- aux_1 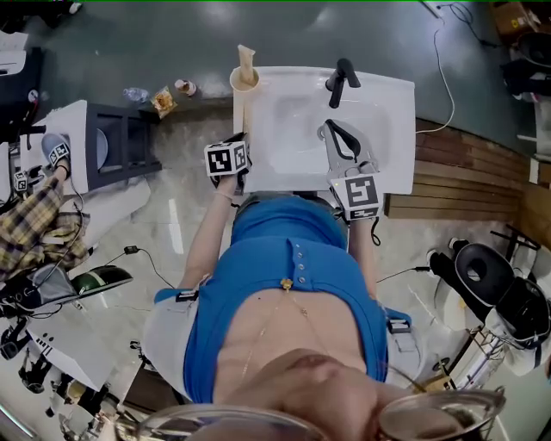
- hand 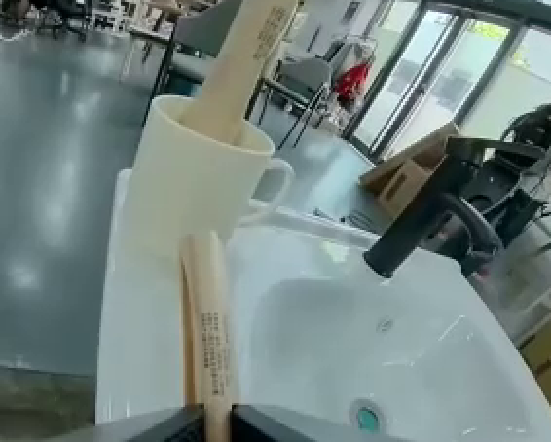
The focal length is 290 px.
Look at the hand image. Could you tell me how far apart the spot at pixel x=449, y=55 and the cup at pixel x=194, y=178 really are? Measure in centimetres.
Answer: 454
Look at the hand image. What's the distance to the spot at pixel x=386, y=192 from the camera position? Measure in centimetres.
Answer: 265
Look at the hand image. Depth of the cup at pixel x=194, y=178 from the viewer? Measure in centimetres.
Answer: 17
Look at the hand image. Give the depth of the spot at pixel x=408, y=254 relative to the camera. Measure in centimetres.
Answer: 35
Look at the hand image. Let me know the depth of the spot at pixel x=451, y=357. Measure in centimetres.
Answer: 39
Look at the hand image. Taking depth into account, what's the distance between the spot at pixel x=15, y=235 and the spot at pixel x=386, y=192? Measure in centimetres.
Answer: 267
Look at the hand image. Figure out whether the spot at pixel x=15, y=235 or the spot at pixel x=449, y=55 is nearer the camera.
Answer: spot at pixel x=15, y=235
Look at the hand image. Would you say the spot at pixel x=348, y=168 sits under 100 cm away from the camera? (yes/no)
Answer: no
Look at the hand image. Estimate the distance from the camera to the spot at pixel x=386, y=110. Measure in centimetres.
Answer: 420
